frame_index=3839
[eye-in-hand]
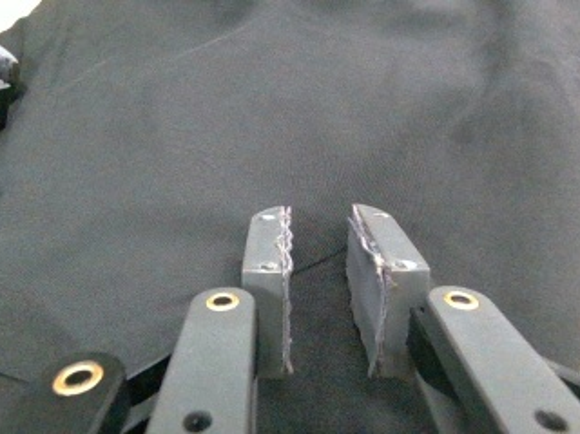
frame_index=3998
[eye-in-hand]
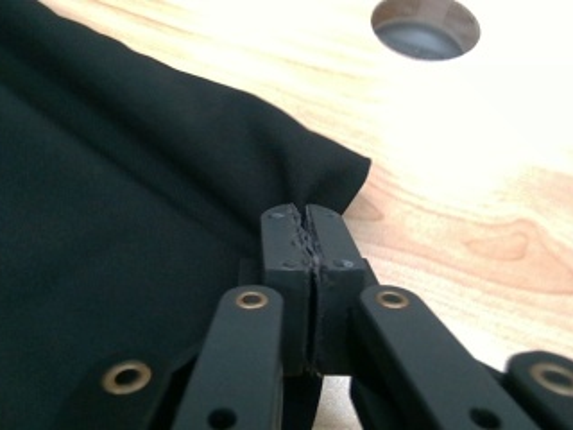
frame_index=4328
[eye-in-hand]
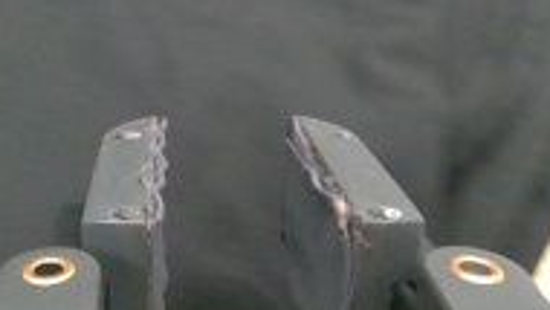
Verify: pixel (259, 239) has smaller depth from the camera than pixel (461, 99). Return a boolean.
True
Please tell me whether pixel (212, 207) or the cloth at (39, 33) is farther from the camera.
The cloth at (39, 33).
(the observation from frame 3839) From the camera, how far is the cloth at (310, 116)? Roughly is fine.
Approximately 15 cm.
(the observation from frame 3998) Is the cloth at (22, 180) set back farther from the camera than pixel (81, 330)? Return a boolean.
True
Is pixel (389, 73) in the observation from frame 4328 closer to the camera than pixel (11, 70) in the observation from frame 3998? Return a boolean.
False
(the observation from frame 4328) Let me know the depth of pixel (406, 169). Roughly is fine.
Approximately 18 cm.
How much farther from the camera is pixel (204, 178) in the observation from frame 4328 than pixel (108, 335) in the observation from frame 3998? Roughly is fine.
8 cm.
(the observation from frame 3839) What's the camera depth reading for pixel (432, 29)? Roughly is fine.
Approximately 17 cm.
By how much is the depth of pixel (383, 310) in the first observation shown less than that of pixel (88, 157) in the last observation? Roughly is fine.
10 cm.
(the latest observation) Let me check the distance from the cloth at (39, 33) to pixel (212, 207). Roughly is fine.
Approximately 9 cm.
